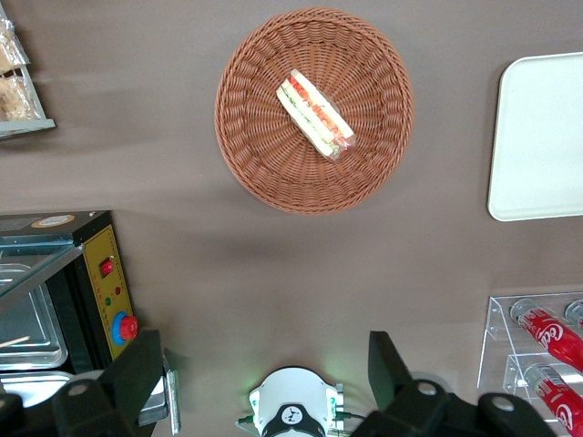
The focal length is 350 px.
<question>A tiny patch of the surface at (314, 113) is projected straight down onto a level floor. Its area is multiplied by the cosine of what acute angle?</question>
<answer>about 41 deg</answer>
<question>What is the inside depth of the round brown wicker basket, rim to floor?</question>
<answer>about 0.047 m</answer>
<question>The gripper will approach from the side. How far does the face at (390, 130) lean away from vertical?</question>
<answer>about 29 deg</answer>
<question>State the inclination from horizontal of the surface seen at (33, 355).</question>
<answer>about 30 deg</answer>
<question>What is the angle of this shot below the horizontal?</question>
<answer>about 71 deg</answer>
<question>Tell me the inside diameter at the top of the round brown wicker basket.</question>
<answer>about 0.272 m</answer>
